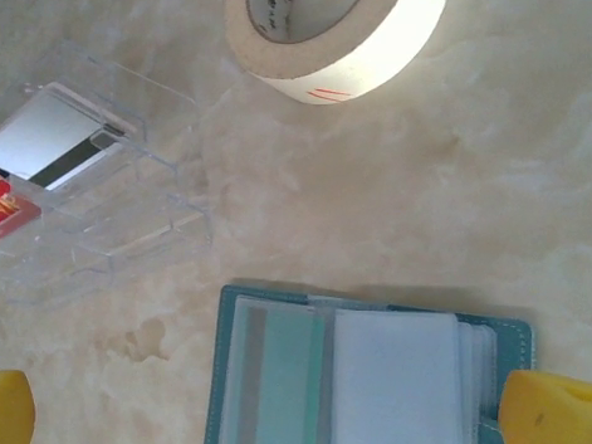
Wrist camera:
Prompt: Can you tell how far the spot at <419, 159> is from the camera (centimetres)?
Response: about 23.2 cm

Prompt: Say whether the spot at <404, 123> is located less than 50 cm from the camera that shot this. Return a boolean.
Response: true

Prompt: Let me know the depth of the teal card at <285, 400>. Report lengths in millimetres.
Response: about 239 mm

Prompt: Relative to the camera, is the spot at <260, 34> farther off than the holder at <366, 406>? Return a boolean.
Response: true

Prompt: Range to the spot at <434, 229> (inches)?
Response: about 8.8 in

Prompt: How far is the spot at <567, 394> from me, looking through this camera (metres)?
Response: about 0.082 m

